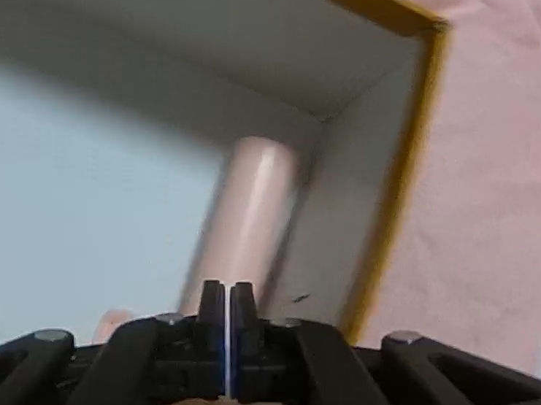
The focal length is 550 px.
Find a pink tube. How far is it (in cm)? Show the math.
Location: (244, 228)
Edges: (208, 221), (279, 243)
Size in pixels = √((279 − 208)² + (243 − 221)²) = 74 px
Actual size ≈ 3.4 cm
Depth = focal length × actual size ÷ size in pixels = 550 × 3.4 ÷ 74 = 25.3 cm
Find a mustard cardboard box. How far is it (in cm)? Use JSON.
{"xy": [13, 63], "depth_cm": 24.1}
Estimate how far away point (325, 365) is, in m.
0.087
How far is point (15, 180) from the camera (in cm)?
23.2
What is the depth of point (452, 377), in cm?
8.3
